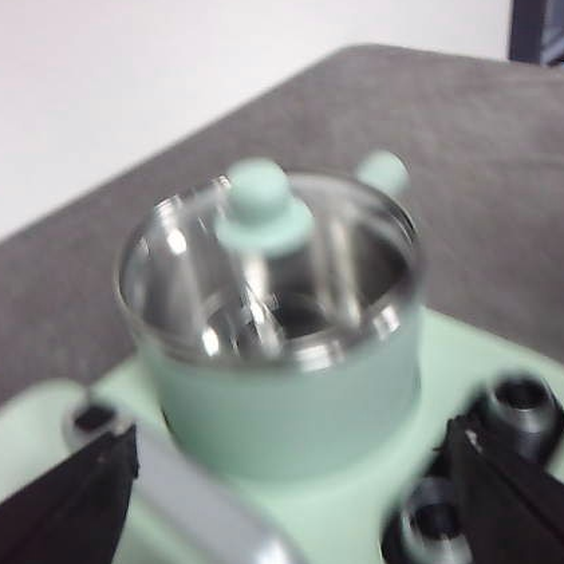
Give the straight-line distance between the small mint-green steamer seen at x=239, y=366 and the tool tip. Give it in centimetres.
Approx. 14.2 centimeters
